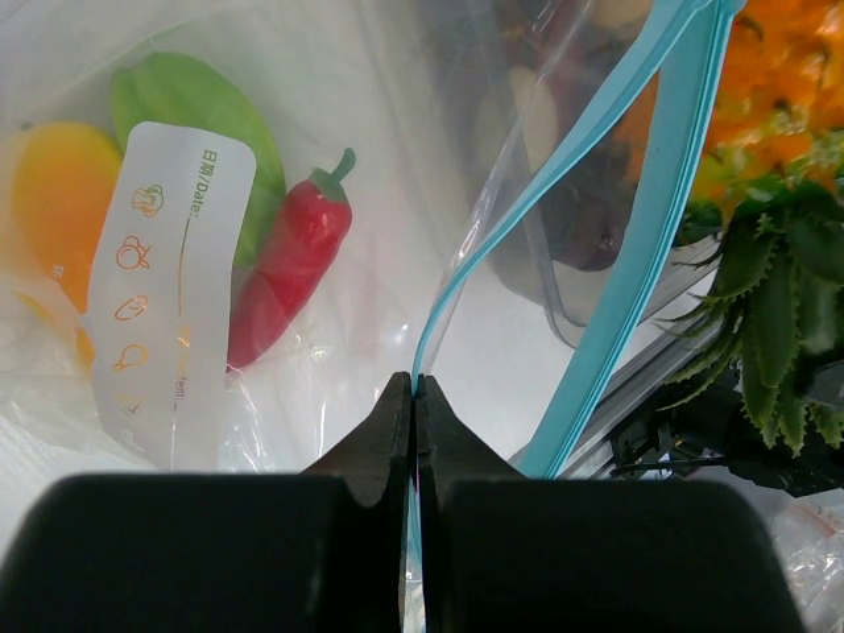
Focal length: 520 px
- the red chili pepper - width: 31 millimetres
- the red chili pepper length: 135 millimetres
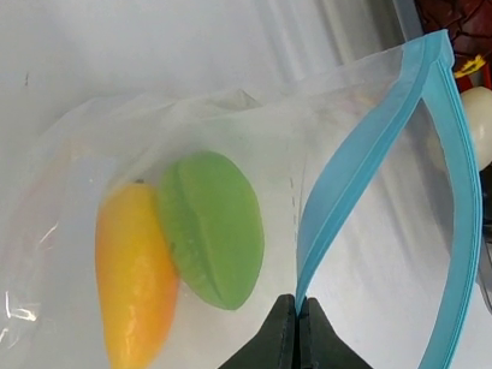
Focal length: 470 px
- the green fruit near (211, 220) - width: 62 millimetres
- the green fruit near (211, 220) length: 102 millimetres
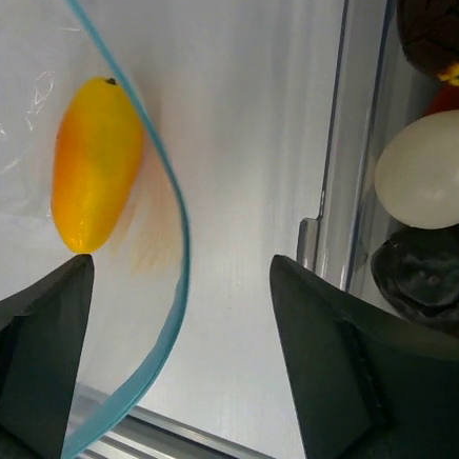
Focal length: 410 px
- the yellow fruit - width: 55 millimetres
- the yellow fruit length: 114 millimetres
